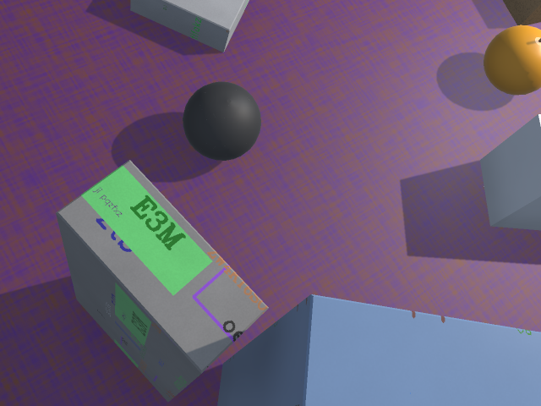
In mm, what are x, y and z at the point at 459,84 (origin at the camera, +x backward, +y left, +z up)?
(-542, -170, 107)

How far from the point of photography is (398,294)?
0.451m

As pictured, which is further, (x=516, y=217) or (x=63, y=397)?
(x=516, y=217)

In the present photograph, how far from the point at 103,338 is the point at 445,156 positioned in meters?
0.309

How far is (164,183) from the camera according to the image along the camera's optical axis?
44.0 centimetres

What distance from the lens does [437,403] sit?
0.715 feet

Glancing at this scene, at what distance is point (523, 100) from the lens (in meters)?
0.554

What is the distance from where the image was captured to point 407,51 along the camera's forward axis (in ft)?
1.779

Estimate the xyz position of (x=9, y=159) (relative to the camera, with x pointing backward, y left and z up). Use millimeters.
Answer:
(-419, 181, 30)

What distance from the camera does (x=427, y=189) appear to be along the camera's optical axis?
1.614 feet

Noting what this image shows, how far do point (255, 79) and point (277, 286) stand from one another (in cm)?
17.3

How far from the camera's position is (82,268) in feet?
0.959

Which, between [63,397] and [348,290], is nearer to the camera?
[63,397]

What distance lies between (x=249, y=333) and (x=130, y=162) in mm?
189

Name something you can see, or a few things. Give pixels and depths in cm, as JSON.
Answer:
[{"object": "box", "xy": [153, 280], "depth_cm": 24.8}]

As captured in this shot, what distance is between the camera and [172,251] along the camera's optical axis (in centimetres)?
25.5

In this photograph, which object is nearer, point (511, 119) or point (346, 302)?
point (346, 302)

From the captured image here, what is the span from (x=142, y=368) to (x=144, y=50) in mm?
248
